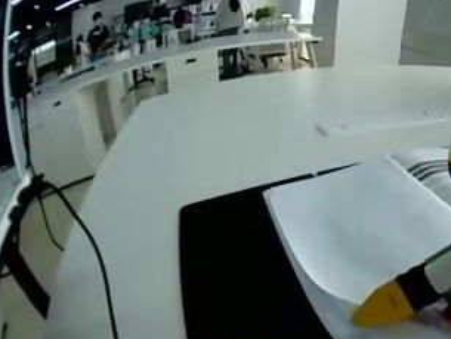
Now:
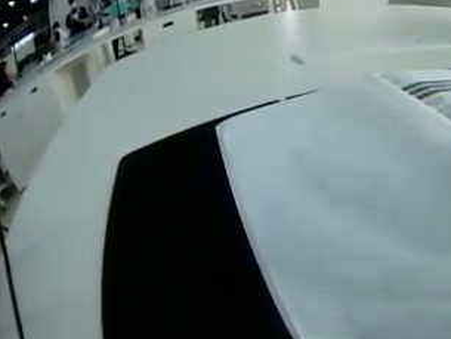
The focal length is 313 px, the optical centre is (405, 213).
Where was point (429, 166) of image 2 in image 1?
[427, 241]
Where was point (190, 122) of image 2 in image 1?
[238, 186]
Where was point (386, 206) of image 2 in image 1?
[396, 270]
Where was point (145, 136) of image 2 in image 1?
[199, 193]
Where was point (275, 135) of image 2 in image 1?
[313, 208]
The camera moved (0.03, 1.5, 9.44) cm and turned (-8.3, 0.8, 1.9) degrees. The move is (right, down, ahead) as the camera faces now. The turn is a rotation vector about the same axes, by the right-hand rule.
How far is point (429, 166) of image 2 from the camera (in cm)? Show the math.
Match in image 1: (427, 241)
Lens distortion: small
Without the rotation = (427, 241) rotated by (8.3, -0.8, -1.9) degrees = (423, 195)
Shift in y = 195 - 166 = 29 px
Pixels from centre = 195 - 213 = -18 px
Depth = (focal length * move down - pixels from centre * move ahead) / shift = (313 * 1.5 - (-18) * 9.44) / 29 = (469.5 - (-169.92)) / 29 = 639.42 / 29 = 22.0 cm
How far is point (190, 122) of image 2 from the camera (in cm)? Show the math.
Match in image 1: (238, 186)
Lens distortion: too large to triangulate
Estimated depth ~ 26.0 cm
